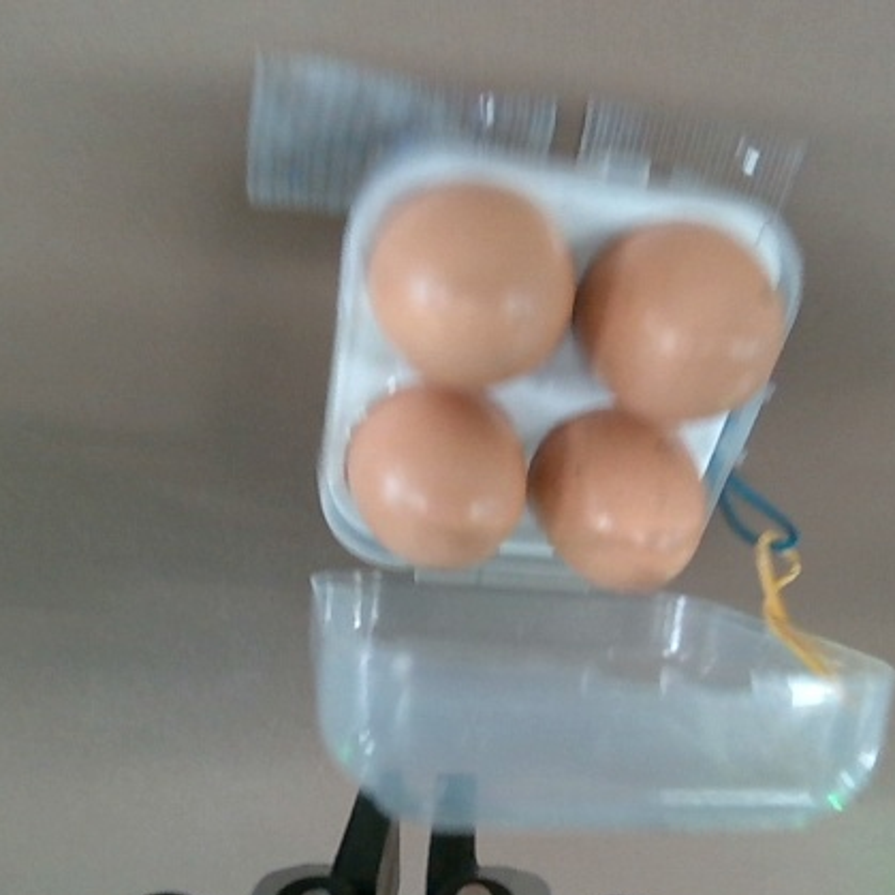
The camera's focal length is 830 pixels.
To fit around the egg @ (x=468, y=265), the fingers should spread 0.044 m.
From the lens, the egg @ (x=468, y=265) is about 0.168 m away.
